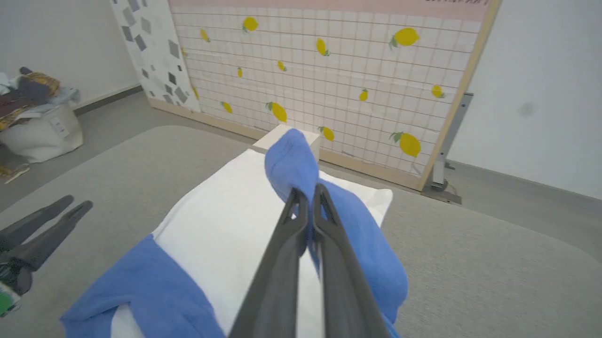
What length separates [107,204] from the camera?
43.2 centimetres

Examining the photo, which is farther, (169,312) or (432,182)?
(432,182)

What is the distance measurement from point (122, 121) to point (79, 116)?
1.402 ft

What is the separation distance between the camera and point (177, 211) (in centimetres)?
41.1

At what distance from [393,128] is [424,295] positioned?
689mm

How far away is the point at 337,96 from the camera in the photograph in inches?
36.22

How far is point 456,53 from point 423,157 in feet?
1.201

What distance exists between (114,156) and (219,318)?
1.701 ft

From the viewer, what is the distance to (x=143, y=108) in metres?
1.694

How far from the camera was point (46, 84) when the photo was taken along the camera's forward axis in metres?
1.133

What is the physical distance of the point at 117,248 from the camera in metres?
0.356

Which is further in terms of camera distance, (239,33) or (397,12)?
(239,33)

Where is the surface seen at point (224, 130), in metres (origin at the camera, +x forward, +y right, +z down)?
(1.397, -0.459, -0.224)

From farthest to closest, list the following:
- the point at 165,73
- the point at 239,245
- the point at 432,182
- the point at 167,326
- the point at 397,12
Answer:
1. the point at 165,73
2. the point at 432,182
3. the point at 397,12
4. the point at 239,245
5. the point at 167,326

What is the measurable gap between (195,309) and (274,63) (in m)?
0.930

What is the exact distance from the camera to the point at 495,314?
27.7 cm

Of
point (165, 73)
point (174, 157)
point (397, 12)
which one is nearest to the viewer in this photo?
point (174, 157)

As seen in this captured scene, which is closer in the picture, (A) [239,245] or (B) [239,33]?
(A) [239,245]

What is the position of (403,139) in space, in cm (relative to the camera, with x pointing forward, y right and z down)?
(88.1, 39.0, -10.9)

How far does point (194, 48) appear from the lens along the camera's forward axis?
1144mm

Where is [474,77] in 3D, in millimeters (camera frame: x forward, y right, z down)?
(798, 609, -319)

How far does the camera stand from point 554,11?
1.998ft

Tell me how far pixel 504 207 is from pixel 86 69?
258.2 cm
